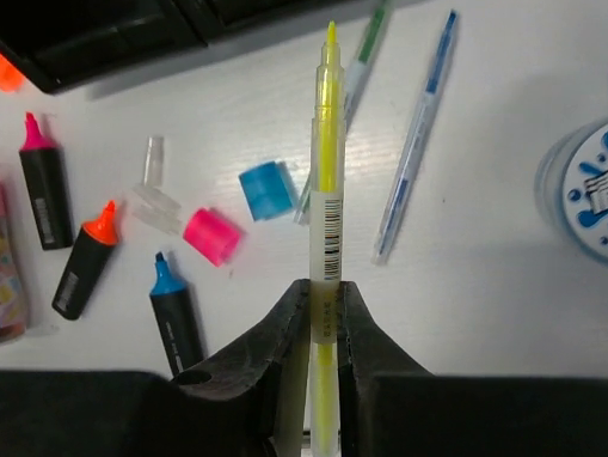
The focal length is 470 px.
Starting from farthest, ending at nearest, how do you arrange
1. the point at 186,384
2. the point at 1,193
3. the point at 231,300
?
the point at 1,193 → the point at 231,300 → the point at 186,384

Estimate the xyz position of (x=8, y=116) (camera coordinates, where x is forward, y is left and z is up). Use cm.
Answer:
(36.7, 22.0, 8.3)

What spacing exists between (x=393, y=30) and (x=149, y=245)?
0.700ft

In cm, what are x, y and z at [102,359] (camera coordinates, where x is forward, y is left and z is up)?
(36.3, 15.1, -9.9)

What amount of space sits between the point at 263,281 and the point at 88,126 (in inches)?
6.61

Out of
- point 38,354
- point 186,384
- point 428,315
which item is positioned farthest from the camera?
point 38,354

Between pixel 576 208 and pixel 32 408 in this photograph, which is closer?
pixel 32 408

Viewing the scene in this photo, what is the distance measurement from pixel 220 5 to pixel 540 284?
0.23 metres

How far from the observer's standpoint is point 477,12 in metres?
0.24

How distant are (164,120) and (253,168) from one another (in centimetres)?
7.8

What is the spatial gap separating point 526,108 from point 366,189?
3.85 inches

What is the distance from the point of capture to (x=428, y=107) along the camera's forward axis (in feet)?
0.83

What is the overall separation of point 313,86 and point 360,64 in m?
0.03

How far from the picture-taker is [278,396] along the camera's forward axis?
0.204ft

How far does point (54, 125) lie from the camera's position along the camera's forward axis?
1.159 ft

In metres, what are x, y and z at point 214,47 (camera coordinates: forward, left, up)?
(0.301, 0.056, 0.114)

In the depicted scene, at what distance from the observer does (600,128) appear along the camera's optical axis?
0.559 ft

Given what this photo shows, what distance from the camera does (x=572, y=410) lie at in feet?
0.10

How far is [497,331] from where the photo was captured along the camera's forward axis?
25.8 centimetres

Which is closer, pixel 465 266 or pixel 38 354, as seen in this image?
pixel 465 266

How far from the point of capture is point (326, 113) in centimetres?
13.0

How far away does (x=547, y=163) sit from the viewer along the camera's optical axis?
0.22 metres

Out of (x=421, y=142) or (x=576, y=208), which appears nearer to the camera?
(x=576, y=208)
